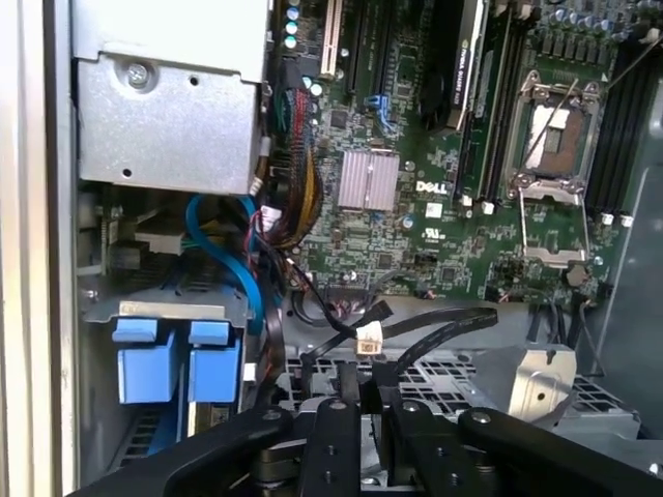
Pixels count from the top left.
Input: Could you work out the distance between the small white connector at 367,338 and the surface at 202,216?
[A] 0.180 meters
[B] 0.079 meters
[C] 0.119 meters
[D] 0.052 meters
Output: [C]
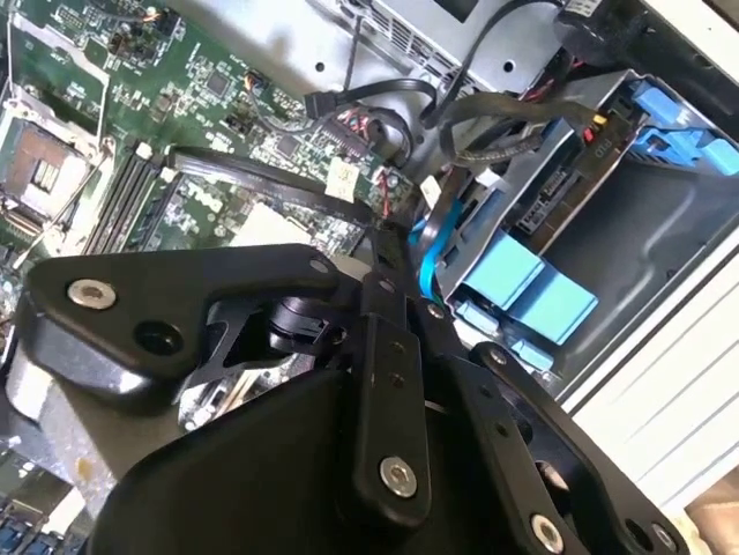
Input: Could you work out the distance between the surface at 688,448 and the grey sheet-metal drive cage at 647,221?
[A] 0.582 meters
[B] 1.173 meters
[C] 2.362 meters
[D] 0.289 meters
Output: [D]
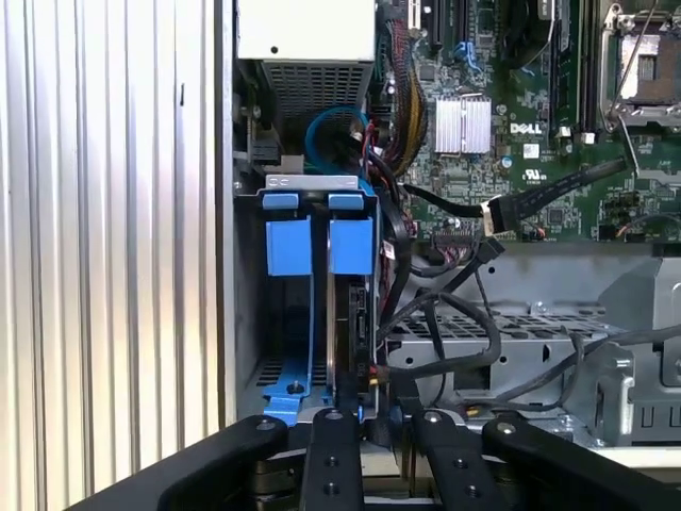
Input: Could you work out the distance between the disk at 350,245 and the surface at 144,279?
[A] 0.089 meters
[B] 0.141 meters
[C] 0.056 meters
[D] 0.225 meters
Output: [D]
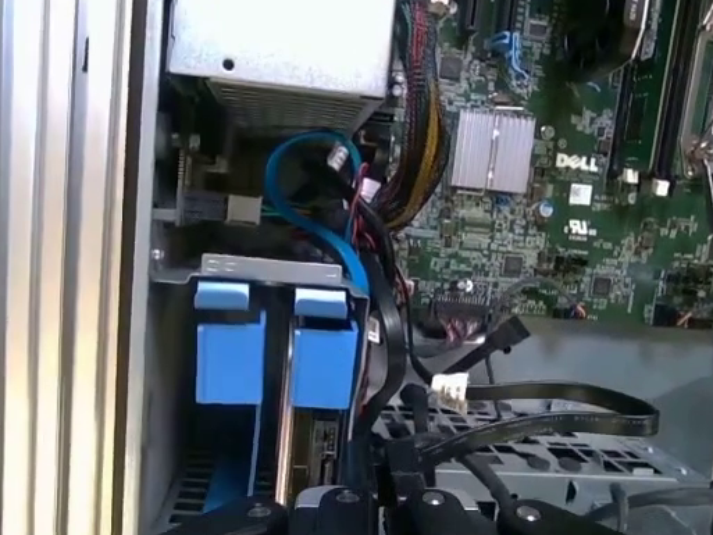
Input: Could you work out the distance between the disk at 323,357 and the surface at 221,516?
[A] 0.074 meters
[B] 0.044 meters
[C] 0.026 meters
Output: [A]
